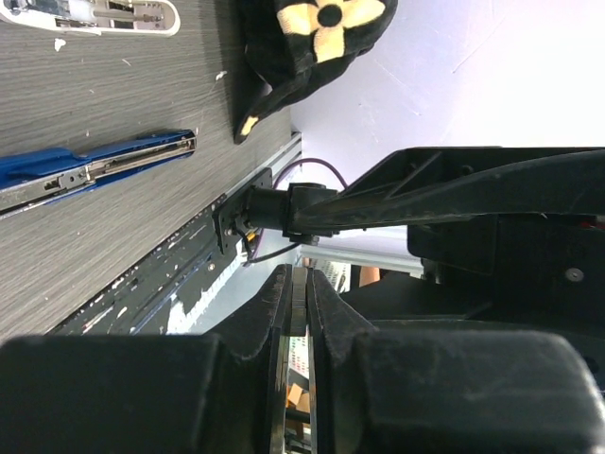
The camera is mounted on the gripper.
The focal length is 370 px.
What's the spatial distance between point (233, 172) and point (497, 200) (mm)? Digits only.
Answer: 446
What's the difference between how far point (440, 137) is and how far point (233, 172) is from the camera (mm)? Digits only.
Answer: 217
Identify the one closer to the camera: point (548, 230) or point (340, 131).
Answer: point (548, 230)
between point (37, 316) and point (454, 141) which is further from camera
Answer: point (454, 141)
Tell me if point (497, 200) is beyond 56 mm from the camera.
Answer: Yes
Estimate the true distance between point (37, 316) and point (454, 141). Measure in mm. Digits only.
Answer: 744
